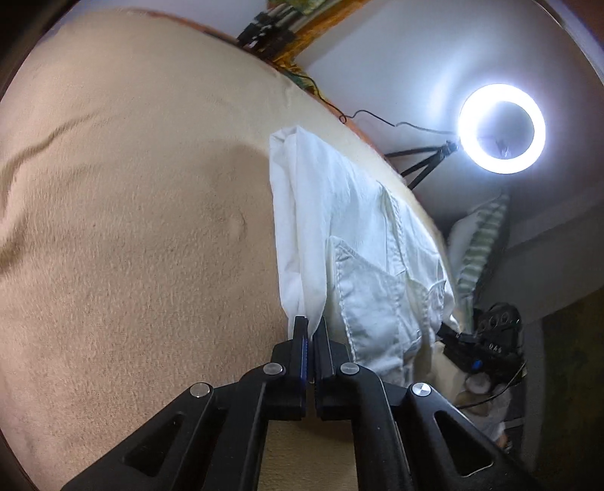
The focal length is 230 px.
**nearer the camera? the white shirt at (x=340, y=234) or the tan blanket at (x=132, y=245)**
The tan blanket.

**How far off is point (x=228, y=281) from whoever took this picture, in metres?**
0.121 m.

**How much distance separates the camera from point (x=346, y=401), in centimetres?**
6.3 cm.

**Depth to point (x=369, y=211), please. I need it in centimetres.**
18.5 cm.

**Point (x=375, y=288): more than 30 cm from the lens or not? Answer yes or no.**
No.

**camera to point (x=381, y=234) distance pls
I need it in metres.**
0.187 m.

